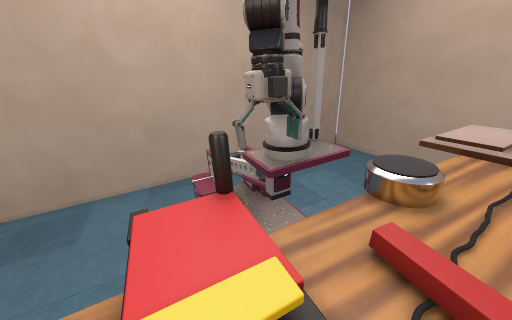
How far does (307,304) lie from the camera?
0.18 m

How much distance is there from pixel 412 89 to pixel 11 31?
10.867ft

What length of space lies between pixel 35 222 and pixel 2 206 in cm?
28.3

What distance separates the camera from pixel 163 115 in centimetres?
192.0

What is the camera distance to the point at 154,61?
1.75 meters

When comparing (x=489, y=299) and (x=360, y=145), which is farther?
(x=360, y=145)

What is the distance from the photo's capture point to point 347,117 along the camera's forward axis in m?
2.81

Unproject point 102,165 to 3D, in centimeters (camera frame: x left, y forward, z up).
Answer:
(139.4, 182.4, -5.0)

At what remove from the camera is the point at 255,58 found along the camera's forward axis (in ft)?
1.20

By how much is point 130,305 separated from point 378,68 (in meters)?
2.86

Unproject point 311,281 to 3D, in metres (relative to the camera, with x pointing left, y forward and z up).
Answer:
(-0.063, 0.228, -0.138)

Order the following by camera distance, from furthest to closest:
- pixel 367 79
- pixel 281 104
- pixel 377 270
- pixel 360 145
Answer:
pixel 360 145 > pixel 367 79 > pixel 281 104 > pixel 377 270

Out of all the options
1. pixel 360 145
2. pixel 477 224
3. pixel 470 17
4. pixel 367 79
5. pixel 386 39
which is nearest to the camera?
pixel 477 224

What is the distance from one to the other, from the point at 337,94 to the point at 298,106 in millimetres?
2560

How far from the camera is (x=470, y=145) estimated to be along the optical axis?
544mm

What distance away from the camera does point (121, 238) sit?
4.594 feet

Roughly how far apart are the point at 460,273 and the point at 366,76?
2.77m

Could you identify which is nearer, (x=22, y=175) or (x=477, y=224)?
(x=477, y=224)

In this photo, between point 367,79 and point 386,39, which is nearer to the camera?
point 386,39

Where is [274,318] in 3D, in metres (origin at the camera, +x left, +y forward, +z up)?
(-0.012, 0.136, -0.107)

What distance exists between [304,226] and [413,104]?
95.78 inches

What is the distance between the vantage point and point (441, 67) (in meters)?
1.81

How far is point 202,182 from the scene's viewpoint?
1263mm
